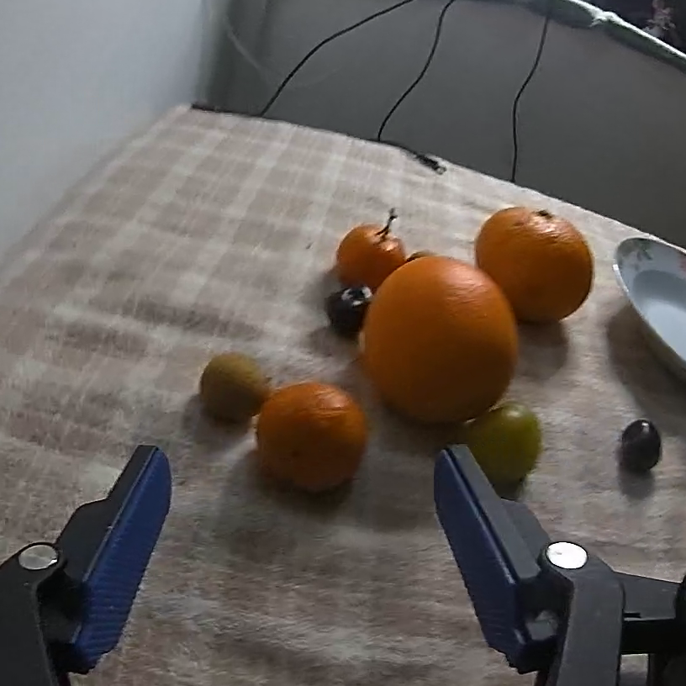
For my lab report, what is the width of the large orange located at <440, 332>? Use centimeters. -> approx. 6.5 cm
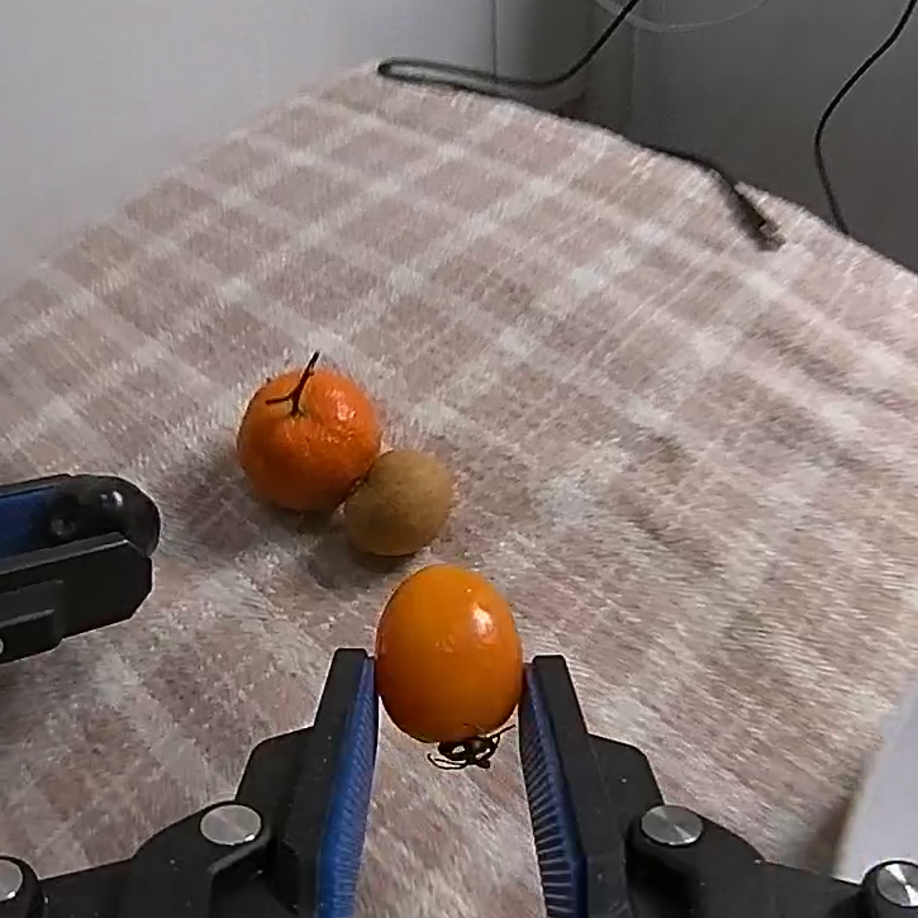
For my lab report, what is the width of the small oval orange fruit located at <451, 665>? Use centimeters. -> approx. 2.3 cm
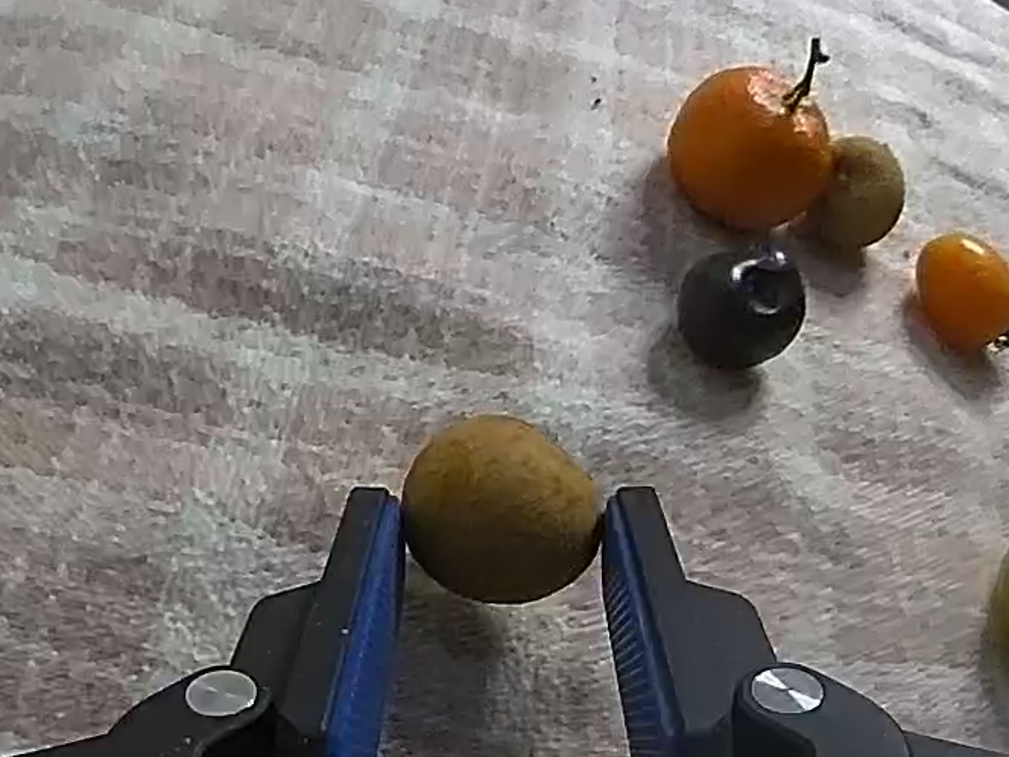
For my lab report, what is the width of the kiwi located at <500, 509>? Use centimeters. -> approx. 2.7 cm
